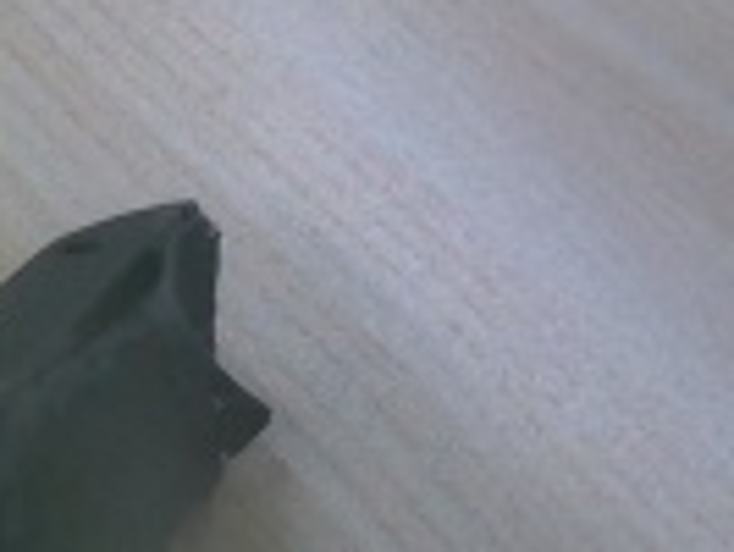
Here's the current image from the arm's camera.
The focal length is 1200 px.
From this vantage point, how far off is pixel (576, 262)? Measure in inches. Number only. 4.3
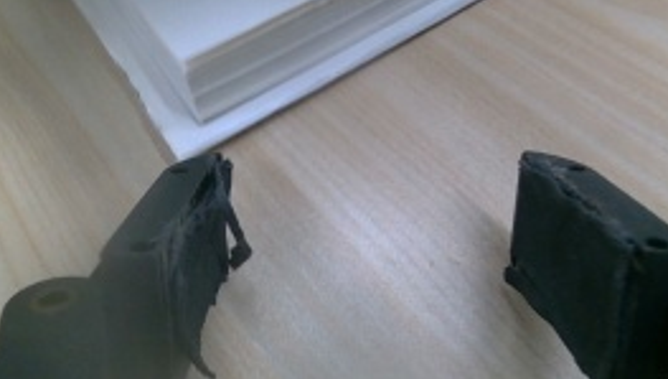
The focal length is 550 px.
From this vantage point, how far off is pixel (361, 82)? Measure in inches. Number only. 5.3
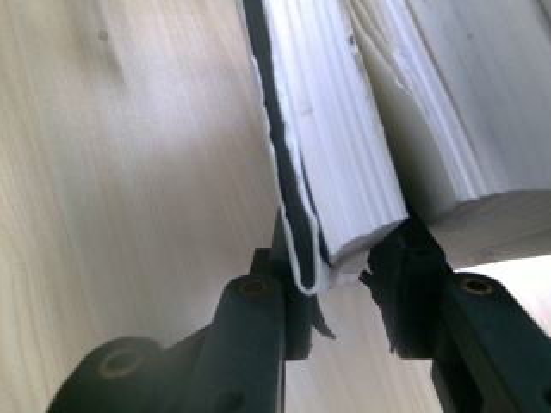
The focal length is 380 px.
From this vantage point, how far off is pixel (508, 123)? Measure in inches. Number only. 3.0
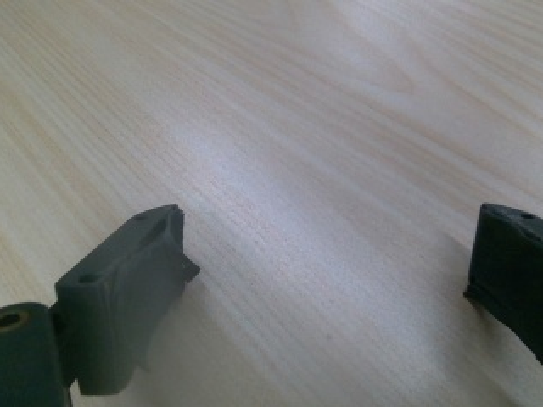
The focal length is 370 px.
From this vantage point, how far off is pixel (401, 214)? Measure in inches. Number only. 4.3
